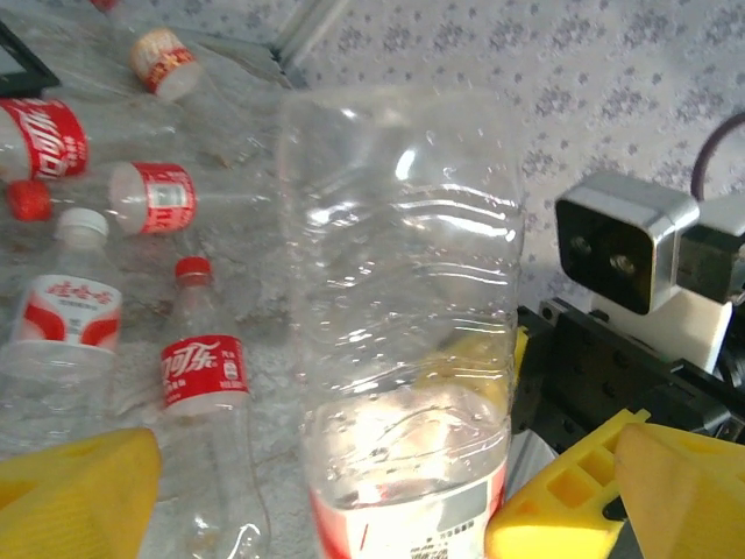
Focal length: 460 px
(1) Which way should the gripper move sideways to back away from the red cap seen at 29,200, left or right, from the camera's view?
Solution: right
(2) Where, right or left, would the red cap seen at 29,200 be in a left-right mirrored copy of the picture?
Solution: right
